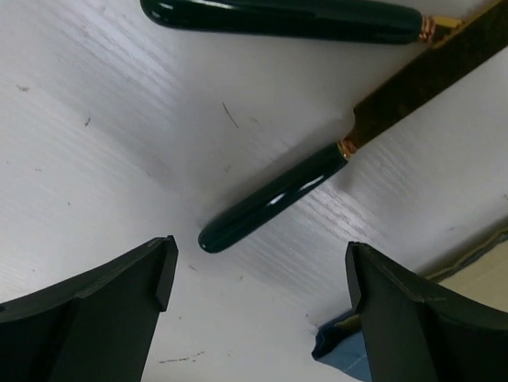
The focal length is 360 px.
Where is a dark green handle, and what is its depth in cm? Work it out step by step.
Pixel: (261, 9)
Edge pixels: (140, 0), (422, 21)
Apparent span = √((422 − 140)² + (21 − 0)²) = 283 px
Actual span ≈ 8.5 cm
Distance = focal length × actual span ÷ apparent span = 360 × 8.5 ÷ 283 = 10.8 cm
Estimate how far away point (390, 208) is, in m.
0.16
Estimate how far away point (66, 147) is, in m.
0.15
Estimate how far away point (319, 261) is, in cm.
18.7
